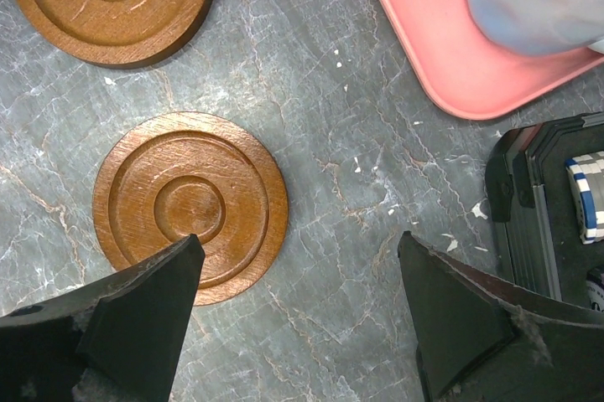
### The brown coaster located at (190, 180) is to the right of the end effector, true? Return JSON.
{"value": false}

### Are my finger tips less than 0.08 meters off from the pink tray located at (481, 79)? Return JSON.
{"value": false}

### The brown coaster located at (190, 180): how far in front of the fingers, along the direction the hand points (m)? Return JSON.
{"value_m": 0.057}

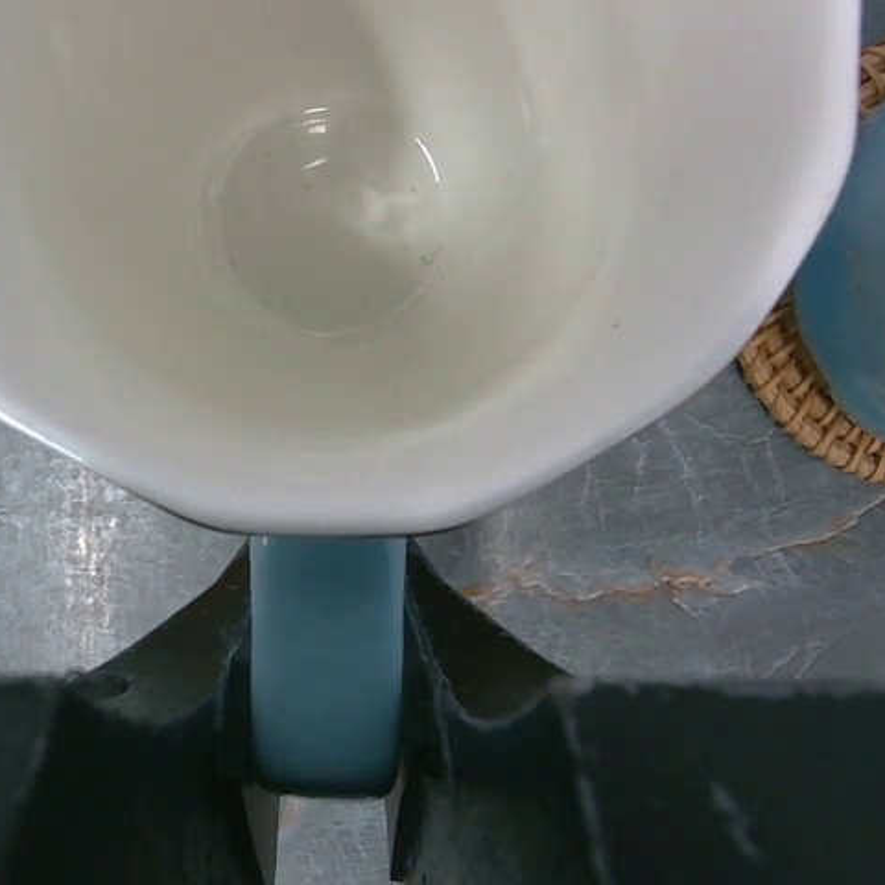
### The woven coaster located at (777, 360) is to the right of the end effector, true? Return JSON.
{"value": true}

### The woven coaster located at (777, 360): how far in front of the fingers, along the direction the hand points (m)? Return JSON.
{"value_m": 0.041}

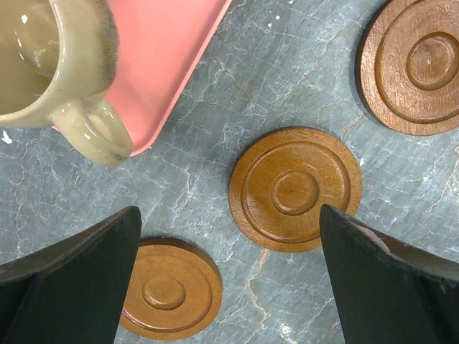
### The tan cup is to the right of the end effector, true? Return JSON.
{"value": false}

### The pink tray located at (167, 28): how far in front of the fingers, along the direction the hand points (m)? Return JSON.
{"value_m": 0.139}

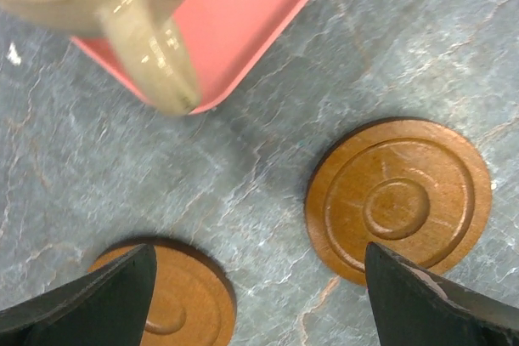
### The brown coaster located at (401, 193) is to the right of the end effector, true? Return JSON.
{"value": true}

### The pink tray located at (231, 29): how far in front of the fingers, along the direction the hand points (m)? Return JSON.
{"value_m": 0.113}

